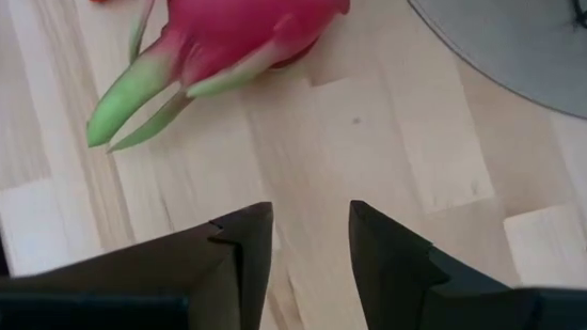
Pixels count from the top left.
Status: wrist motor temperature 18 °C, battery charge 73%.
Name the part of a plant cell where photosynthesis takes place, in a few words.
The chloroplast

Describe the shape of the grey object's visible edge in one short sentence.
Its visible edge is a smooth, rounded curve.

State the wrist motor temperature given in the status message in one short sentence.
The wrist motor temperature is 18 °C.

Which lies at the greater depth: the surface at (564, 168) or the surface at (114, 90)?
the surface at (564, 168)

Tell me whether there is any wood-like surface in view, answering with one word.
Yes

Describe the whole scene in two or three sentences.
A bright pink fruit with green tips lies on a pale wooden surface near the top of the view. Part of a grey object with a curved edge shows in the upper right corner. Two dark gripper fingers reach in from the bottom.

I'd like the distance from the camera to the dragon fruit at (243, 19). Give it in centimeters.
15.0 centimetres

